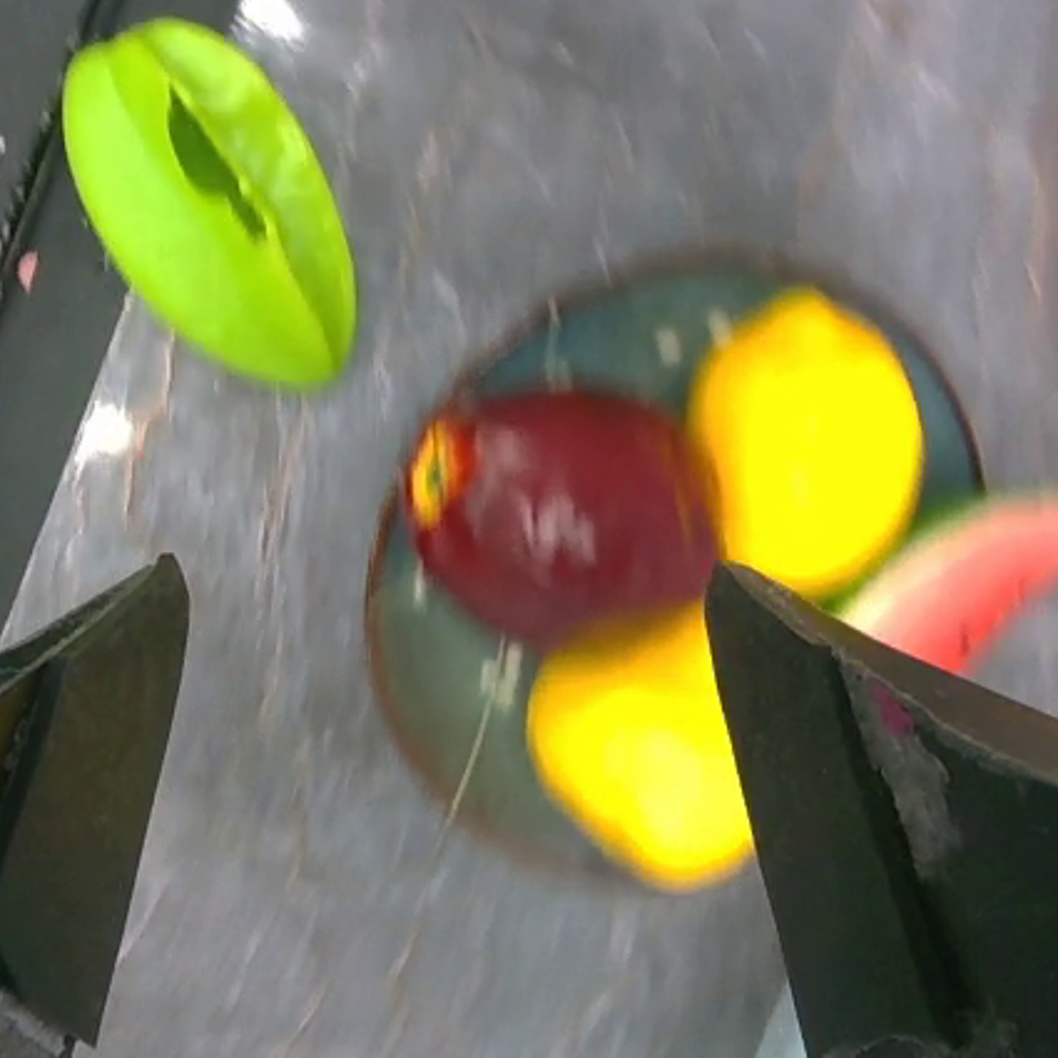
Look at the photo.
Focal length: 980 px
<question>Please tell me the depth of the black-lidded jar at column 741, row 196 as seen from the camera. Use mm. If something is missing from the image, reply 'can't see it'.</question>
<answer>can't see it</answer>
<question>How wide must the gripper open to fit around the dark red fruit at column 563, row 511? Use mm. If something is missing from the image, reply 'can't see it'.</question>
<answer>75</answer>
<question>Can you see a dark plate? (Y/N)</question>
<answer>Y.</answer>
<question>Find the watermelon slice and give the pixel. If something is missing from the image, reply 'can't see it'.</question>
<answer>column 964, row 576</answer>
